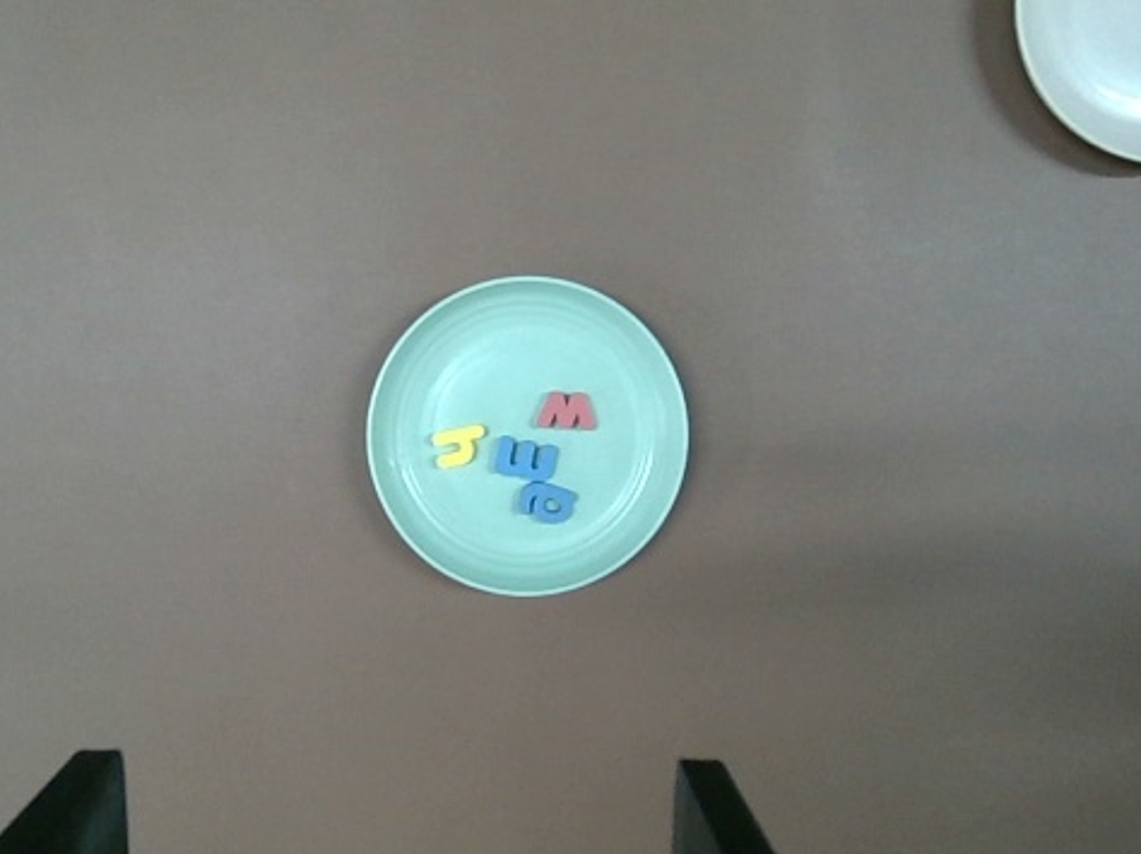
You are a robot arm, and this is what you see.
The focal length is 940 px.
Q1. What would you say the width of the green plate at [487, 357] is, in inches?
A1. approximately 7.9 inches

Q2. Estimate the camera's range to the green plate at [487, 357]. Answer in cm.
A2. approximately 59.8 centimeters

